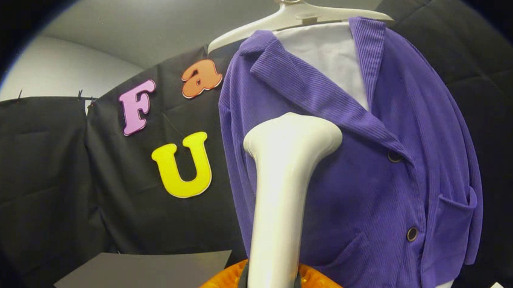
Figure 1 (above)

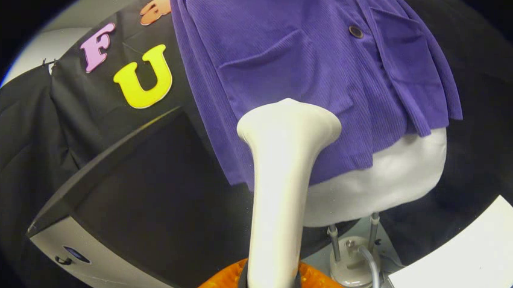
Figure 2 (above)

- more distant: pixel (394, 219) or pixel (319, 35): pixel (394, 219)
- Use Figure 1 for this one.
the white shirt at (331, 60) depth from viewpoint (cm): 25.6
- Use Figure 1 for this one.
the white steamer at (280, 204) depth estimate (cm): 11.7
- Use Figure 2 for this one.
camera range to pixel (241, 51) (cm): 23.4
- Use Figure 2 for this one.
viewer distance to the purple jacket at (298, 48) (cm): 22.5
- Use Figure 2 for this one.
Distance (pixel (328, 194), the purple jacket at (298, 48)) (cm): 24.8
